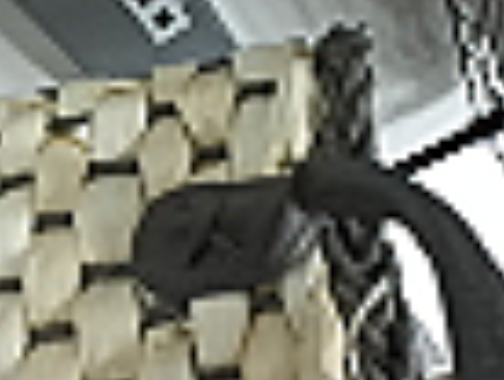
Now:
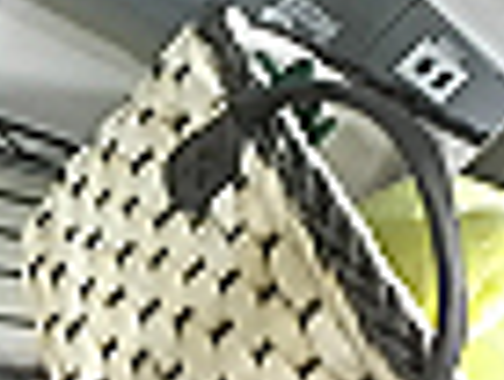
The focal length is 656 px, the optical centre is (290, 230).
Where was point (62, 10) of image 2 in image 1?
out of view
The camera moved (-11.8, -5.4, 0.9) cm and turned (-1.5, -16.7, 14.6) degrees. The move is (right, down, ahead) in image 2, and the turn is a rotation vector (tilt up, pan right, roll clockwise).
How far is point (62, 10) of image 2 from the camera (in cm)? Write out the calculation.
In image 1: out of view, so can't triangulate
Depth by eye: about 44.8 cm
